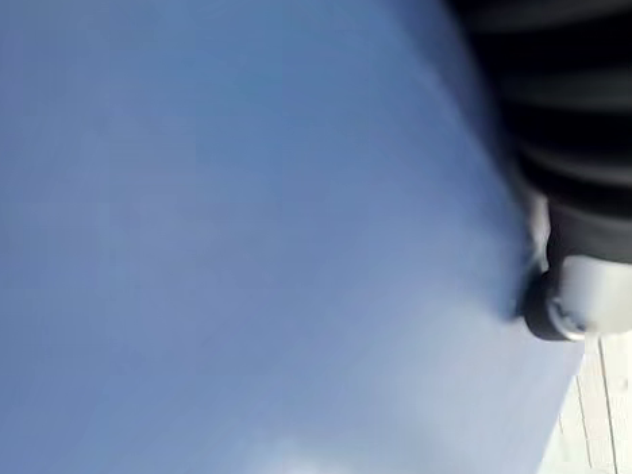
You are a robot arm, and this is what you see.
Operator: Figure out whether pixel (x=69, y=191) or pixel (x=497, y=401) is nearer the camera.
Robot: pixel (x=69, y=191)
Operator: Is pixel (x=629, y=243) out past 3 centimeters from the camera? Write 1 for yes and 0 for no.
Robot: 1
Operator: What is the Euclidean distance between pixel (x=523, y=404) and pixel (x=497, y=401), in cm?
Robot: about 1.4 centimeters
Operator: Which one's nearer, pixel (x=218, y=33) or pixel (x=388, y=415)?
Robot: pixel (x=218, y=33)
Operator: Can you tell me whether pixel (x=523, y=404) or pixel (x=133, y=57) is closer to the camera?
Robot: pixel (x=133, y=57)
